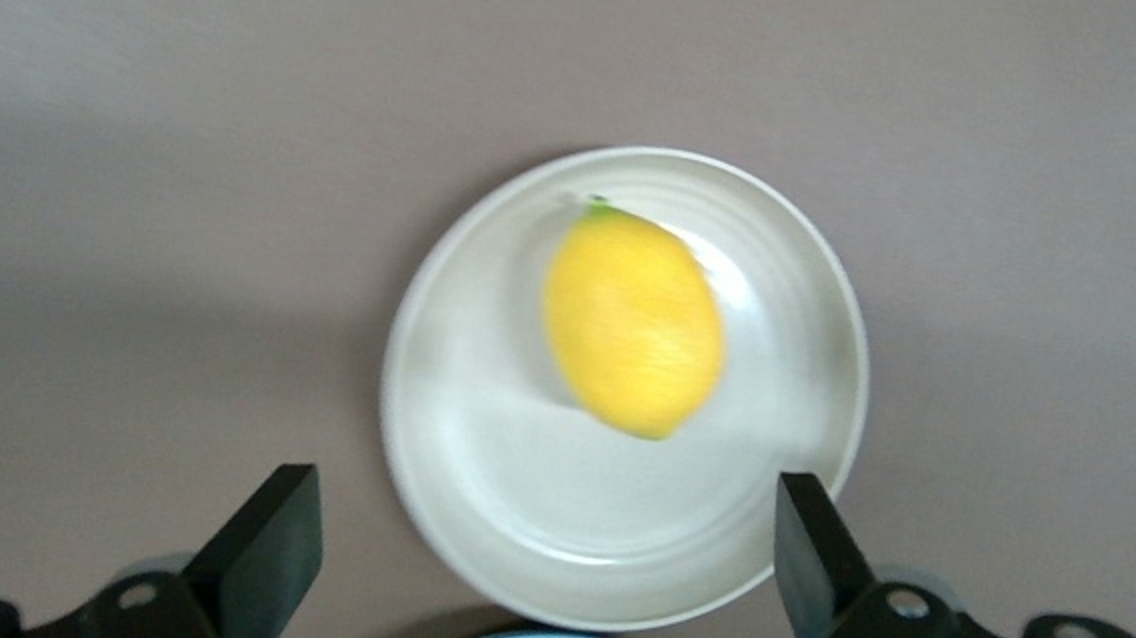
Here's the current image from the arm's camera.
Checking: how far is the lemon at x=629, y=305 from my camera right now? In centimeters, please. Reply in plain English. Relative to the camera, the lemon at x=629, y=305 sits at a depth of 25.7 centimeters.
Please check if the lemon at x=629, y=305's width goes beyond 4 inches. No
